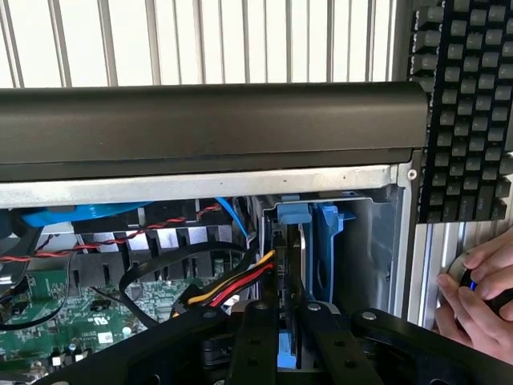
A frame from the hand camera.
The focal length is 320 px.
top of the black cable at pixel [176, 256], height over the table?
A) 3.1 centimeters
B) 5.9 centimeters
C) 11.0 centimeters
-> C)
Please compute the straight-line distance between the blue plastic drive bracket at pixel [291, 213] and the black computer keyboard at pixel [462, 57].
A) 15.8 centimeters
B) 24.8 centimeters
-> B)
